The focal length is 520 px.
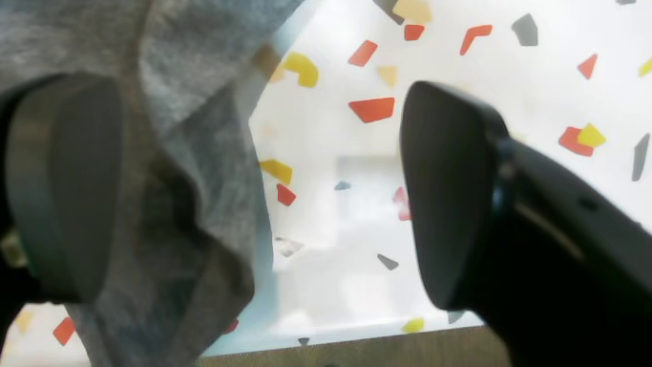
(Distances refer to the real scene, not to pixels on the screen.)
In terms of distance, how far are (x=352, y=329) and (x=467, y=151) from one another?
0.421ft

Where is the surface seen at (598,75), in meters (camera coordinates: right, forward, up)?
(0.086, 0.180, 0.035)

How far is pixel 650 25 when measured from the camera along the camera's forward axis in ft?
0.581

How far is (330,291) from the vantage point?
195 mm

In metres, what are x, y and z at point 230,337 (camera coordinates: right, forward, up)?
(-0.037, 0.197, -0.058)

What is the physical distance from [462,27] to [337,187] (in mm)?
66

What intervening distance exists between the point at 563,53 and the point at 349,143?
0.073 m

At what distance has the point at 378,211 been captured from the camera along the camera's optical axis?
0.188 m

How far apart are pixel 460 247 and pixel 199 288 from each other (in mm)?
94

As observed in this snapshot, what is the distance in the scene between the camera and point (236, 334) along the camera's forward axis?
197 mm

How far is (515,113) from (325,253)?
0.080 m

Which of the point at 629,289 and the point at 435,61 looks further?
the point at 435,61

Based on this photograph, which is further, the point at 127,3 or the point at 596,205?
the point at 127,3

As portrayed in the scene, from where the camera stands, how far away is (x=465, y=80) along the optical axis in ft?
0.585

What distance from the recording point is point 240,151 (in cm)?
17.0

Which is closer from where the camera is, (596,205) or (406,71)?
(596,205)

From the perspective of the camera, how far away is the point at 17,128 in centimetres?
7.1

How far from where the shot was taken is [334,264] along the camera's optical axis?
19.2cm

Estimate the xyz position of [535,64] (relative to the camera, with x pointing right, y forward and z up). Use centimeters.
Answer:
(6.6, 17.8, 3.9)

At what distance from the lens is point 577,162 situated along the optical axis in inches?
7.39

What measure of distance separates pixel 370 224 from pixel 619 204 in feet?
0.274
